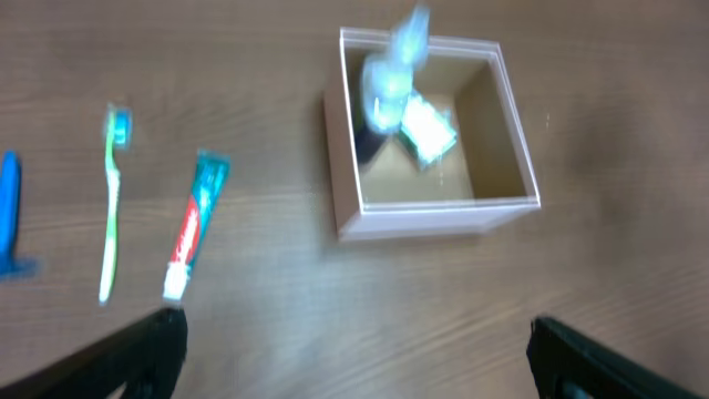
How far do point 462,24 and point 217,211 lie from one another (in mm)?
451

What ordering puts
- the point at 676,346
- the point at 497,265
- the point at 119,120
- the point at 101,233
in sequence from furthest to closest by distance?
1. the point at 676,346
2. the point at 497,265
3. the point at 119,120
4. the point at 101,233

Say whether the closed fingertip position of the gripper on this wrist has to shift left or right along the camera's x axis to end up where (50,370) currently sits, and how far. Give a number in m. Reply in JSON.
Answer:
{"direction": "left", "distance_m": 0.050}

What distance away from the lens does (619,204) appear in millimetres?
519

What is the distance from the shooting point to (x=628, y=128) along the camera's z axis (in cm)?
57.1

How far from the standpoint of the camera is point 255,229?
381mm

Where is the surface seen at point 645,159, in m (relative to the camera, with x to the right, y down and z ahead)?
(0.455, -0.065, 0.559)

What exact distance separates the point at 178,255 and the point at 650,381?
0.36m

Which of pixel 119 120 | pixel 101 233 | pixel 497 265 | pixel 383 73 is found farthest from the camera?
pixel 497 265

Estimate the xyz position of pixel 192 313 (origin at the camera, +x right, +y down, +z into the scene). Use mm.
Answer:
(-157, 107, 342)

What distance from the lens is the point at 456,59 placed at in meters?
0.41

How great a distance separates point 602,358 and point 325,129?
1.299 ft

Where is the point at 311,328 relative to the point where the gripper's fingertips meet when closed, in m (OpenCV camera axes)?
(-0.044, 0.096, 0.269)

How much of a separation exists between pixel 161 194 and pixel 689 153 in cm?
78.7

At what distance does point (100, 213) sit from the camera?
1.143ft

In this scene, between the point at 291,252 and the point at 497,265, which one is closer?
the point at 291,252

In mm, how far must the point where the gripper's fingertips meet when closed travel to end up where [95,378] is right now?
55

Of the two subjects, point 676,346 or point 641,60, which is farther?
point 641,60

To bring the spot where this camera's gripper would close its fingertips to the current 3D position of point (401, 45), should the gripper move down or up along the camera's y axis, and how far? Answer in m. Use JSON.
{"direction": "up", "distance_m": 0.159}

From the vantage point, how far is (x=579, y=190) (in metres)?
0.51

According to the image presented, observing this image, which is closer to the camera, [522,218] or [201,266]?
[201,266]

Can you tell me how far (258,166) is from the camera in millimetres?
403

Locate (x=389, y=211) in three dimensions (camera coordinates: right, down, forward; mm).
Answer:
(29, 9, 311)

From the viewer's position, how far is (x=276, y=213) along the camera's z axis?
39.2 cm

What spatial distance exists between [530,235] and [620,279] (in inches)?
5.73

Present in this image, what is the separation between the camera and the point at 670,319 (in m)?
0.48

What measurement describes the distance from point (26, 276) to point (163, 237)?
11.4 cm
